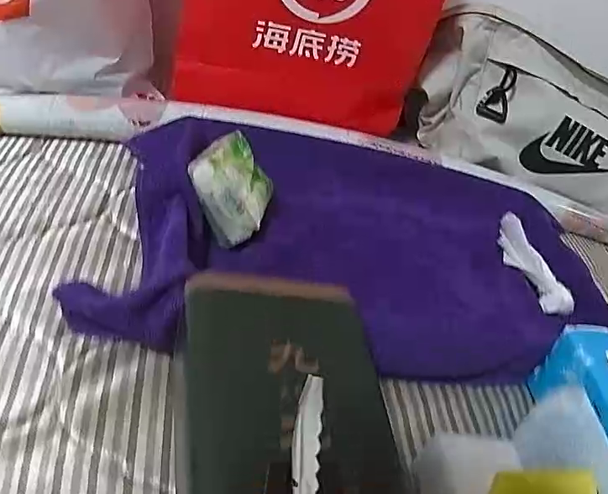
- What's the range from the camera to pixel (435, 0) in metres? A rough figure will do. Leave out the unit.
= 0.43
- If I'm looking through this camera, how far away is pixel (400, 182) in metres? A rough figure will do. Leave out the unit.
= 0.44
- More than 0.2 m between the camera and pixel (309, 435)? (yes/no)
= No.
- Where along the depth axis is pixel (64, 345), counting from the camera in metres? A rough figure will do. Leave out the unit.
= 0.24
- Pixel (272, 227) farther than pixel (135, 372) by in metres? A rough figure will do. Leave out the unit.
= 0.11
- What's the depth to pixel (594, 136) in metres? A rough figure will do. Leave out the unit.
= 0.51
